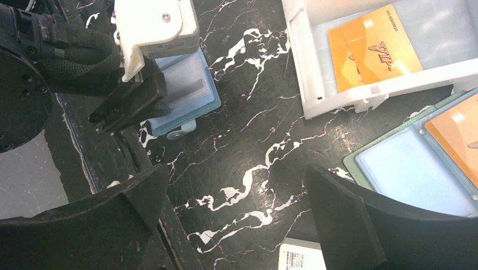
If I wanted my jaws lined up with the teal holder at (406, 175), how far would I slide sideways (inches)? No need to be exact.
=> 6 in to the right, roughly.
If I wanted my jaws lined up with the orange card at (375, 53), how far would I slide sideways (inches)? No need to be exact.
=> 6 in to the right, roughly.
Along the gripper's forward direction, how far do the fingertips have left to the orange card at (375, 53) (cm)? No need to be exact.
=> About 15 cm along the axis.
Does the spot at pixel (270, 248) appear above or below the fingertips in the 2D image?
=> The spot at pixel (270, 248) appears below the fingertips in the 2D image.
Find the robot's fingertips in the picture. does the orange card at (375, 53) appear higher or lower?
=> The orange card at (375, 53) is higher in the picture.
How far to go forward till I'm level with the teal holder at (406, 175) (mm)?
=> Roughly 40 mm ahead of the tips.
